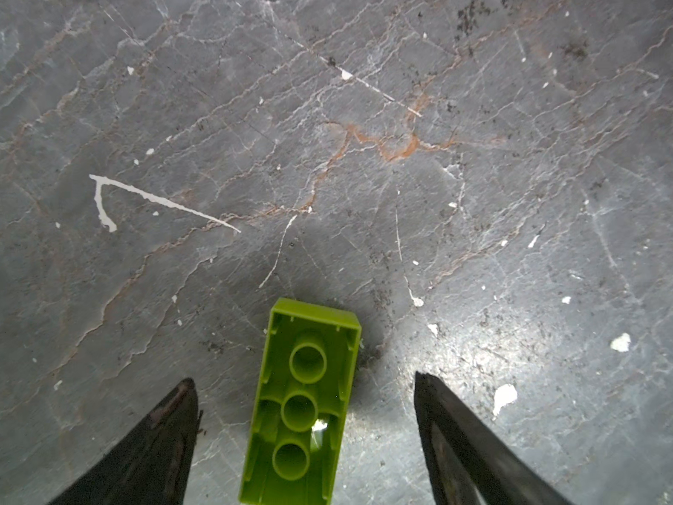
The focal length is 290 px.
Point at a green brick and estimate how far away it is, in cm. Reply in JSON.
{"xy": [314, 335], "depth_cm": 10.2}
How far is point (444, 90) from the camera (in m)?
0.12
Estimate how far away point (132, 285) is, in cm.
12.4
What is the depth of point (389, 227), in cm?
12.1
